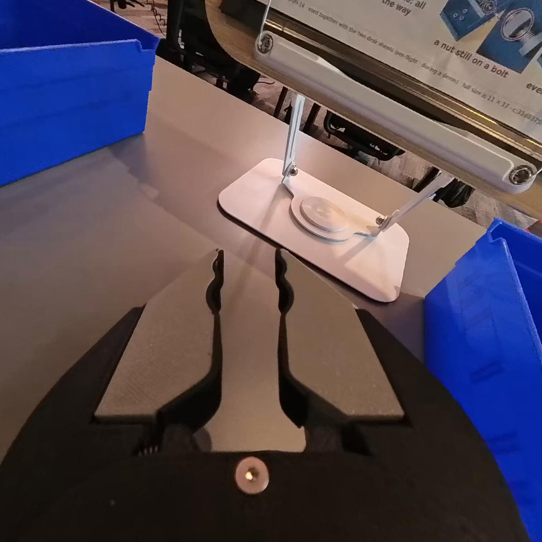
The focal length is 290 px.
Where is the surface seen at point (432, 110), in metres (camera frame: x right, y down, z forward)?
(0.107, -0.108, 0.206)

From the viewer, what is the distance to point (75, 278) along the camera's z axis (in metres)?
0.21

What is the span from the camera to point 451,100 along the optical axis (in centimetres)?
20.3

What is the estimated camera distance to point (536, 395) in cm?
15.3

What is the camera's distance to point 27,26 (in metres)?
0.34

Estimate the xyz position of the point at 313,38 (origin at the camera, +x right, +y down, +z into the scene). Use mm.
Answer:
(28, -166, 213)

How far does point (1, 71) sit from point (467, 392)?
38.4 cm

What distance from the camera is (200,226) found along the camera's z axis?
0.941 ft

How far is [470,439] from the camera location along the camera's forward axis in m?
0.06

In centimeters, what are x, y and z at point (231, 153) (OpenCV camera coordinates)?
(-5.9, -16.3, 40.1)

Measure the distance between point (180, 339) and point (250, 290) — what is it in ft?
0.58

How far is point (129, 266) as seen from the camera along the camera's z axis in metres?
0.23

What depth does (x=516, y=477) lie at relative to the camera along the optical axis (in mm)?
142

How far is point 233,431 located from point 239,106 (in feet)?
1.72

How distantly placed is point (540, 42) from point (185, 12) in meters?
2.16

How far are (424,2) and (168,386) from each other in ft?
0.87

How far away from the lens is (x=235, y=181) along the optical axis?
0.36 metres

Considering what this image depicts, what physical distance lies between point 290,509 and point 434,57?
25.7 centimetres
